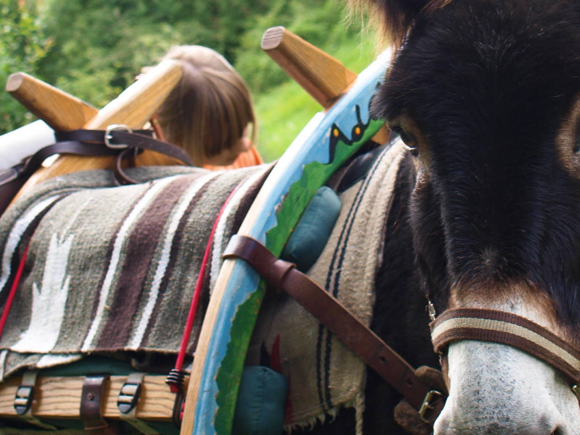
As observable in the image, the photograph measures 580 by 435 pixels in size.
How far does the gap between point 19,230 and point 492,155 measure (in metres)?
1.60

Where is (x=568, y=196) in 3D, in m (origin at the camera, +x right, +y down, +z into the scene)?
(0.52, -0.04, 1.27)

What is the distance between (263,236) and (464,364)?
24.1 inches

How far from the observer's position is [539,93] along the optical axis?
124 cm

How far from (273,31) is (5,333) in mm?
1225

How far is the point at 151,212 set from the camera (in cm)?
202

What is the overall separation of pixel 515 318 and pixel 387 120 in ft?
1.69

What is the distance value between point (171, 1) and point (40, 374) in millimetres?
25744

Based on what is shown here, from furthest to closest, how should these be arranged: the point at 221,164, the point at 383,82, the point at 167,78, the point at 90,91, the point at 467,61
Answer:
the point at 90,91 → the point at 221,164 → the point at 167,78 → the point at 383,82 → the point at 467,61

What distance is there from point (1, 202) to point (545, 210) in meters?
1.89

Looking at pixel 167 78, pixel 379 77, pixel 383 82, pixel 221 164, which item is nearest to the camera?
pixel 383 82

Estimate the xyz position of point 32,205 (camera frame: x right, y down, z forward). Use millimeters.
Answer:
(-866, -40, 2297)

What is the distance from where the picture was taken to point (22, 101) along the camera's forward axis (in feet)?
7.98

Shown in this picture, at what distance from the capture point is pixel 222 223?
1.83m

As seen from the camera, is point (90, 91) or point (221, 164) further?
point (90, 91)

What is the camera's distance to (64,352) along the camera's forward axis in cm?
190

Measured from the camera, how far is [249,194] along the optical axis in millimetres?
1864

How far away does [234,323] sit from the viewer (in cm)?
158

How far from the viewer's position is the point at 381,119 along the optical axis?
173cm

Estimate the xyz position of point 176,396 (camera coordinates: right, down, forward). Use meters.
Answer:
(-0.27, 0.43, 1.66)

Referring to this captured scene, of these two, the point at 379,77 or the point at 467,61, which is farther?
the point at 379,77

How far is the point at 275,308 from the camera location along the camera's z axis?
171 cm

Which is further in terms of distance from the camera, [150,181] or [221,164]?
[221,164]
